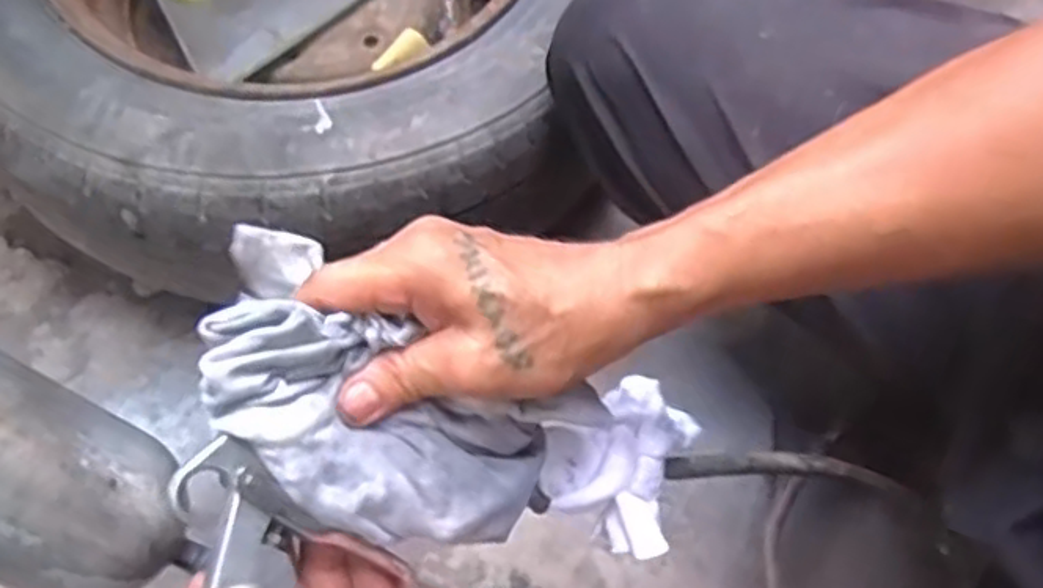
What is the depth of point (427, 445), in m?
0.332
